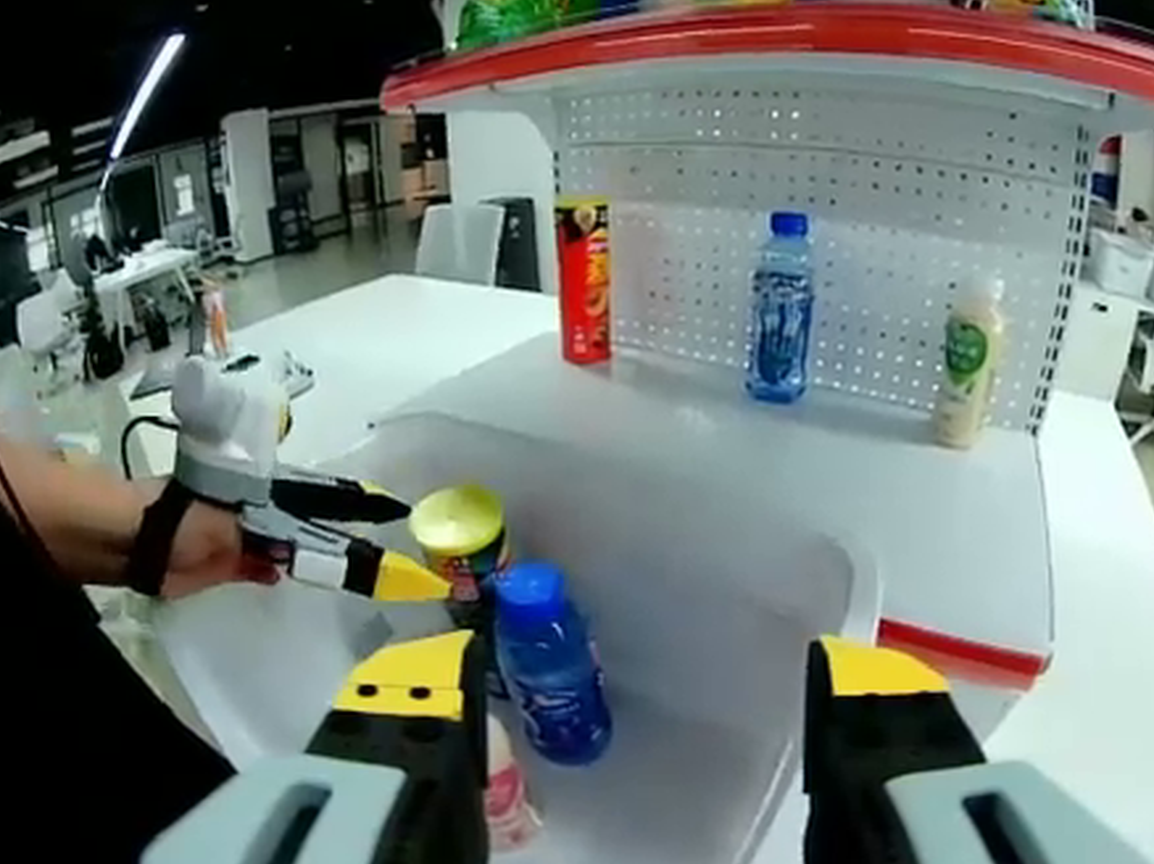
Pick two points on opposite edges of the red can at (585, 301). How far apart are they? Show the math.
True size ~ 20.8 cm
Edge pixels: (582, 198), (587, 361)
Apparent size = sqrt((587 - 582)**2 + (361 - 198)**2) = 163 px
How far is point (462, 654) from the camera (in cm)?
9.1
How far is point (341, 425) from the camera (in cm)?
90.3
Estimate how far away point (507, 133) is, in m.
3.11
